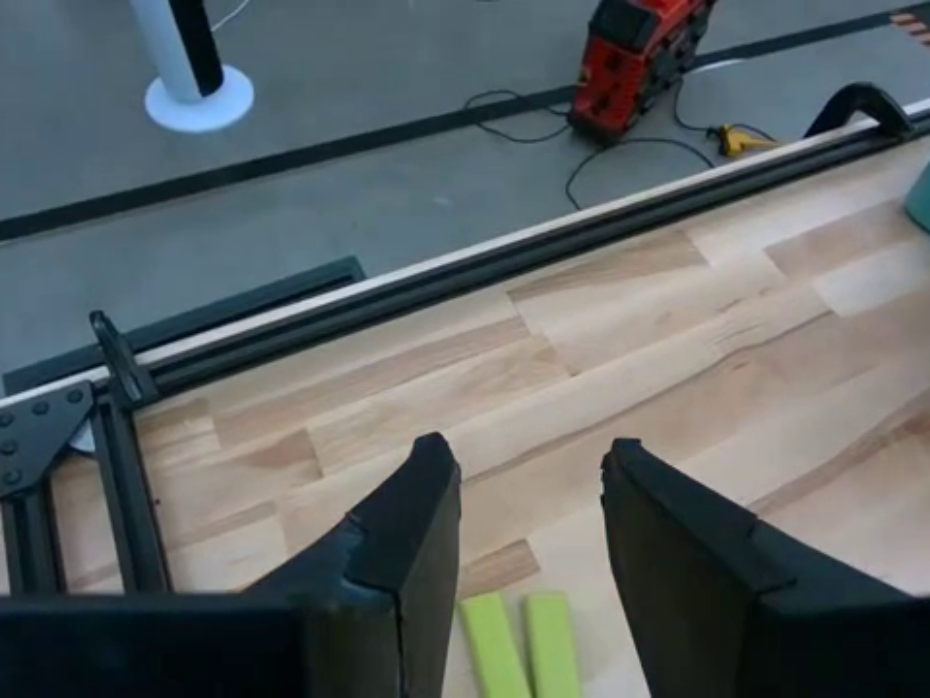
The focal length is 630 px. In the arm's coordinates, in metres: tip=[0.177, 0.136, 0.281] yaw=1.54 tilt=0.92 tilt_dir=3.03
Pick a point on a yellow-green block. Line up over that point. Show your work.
Yellow-green block: at (485, 621)
Going straight down, the gripper lands at: (445, 664)
Offset right in the picture ≈ 0.022 m
Offset up in the picture ≈ 0.022 m
Picture right, in the arm's axes = (cos(yaw), sin(yaw)) = (cos(1.54), sin(1.54)) = (0.031, 1.000)
Picture up, in the arm's axes = (-sin(yaw), cos(yaw)) = (-1.000, 0.031)
Move = offset right × picture right + offset up × picture up = 0.022 × (0.031, 1.000) + 0.022 × (-1.000, 0.031) = (-0.021, 0.023) m
Target = tip + move = (0.177, 0.136) + (-0.021, 0.023) = (0.156, 0.159) m
Distance to move = √((-0.021)² + 0.023²) = 0.031 m
Already lined up (within 0.02 m)? 0.031 ≥ 0.02, so no
